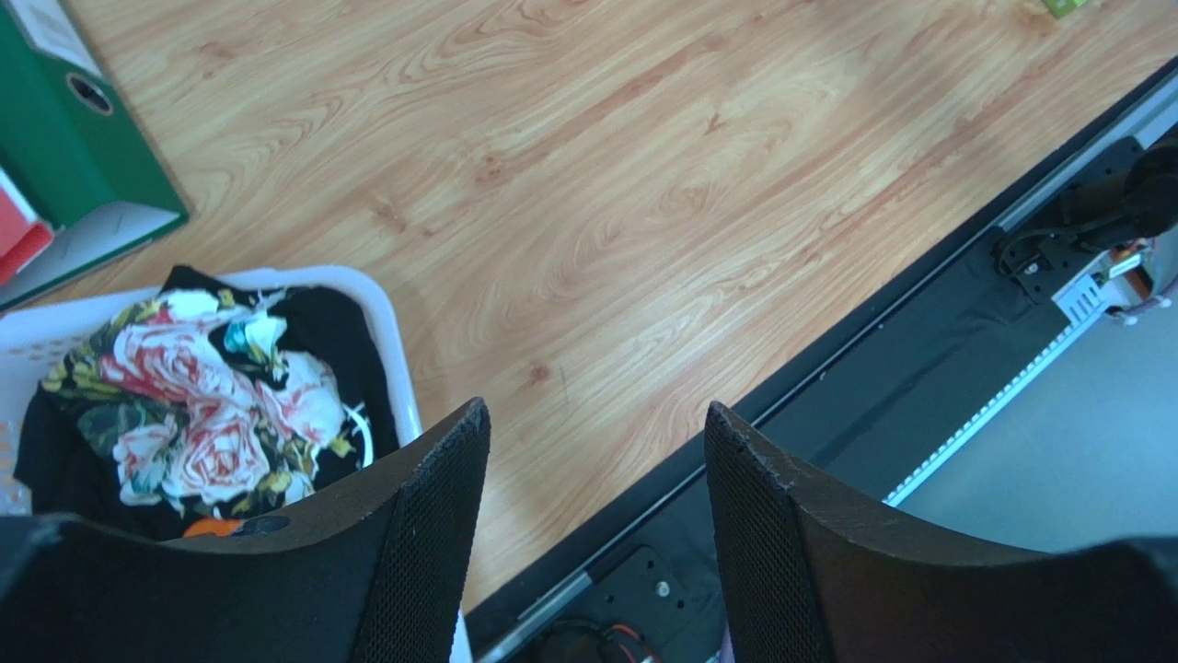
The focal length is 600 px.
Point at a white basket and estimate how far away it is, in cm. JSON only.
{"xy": [42, 330], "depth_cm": 32.8}
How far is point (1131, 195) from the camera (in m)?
0.476
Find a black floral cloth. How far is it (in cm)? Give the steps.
Pixel: (210, 411)
Endpoints: (19, 446), (375, 347)
Size in pixels = √((375 - 19)² + (446 - 347)²) = 370 px
Actual size ≈ 21.0 cm
Distance = focal length · actual size / size in pixels = 600 · 21.0 / 370 = 34.1 cm
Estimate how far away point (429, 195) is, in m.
0.472
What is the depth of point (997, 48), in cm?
57.1
